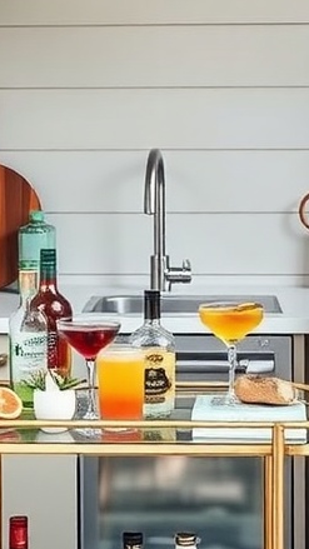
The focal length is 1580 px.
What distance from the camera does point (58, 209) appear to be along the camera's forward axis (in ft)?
15.2

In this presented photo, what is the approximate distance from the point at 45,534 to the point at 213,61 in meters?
1.46

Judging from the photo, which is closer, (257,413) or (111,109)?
(257,413)

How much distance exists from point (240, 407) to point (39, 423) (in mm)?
374

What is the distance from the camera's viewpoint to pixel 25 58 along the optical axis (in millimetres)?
4565

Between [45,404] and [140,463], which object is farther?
[140,463]

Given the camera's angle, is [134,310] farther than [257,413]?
Yes

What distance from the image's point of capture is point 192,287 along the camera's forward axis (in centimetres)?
455

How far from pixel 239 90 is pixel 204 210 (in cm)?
36

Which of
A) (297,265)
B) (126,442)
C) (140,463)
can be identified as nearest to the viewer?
(126,442)

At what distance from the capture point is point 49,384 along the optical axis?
113 inches

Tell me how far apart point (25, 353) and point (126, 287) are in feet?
5.35

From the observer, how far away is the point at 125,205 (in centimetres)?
461

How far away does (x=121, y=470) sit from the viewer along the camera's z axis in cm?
393

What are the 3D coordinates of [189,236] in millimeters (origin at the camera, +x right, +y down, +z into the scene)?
(102, -109, 4615)

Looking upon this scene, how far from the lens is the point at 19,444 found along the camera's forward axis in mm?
2829

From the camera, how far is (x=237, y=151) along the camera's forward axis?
459 centimetres

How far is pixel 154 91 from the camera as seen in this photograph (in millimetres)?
4577

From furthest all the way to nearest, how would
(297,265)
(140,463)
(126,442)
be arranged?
(297,265) > (140,463) > (126,442)

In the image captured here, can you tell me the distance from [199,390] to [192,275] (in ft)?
4.31

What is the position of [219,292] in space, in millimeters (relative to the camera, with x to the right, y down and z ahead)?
(185, 50, 4515)

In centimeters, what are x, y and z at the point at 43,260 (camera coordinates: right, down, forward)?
(-22, -3, 308)

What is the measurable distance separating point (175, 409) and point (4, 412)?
0.36 metres
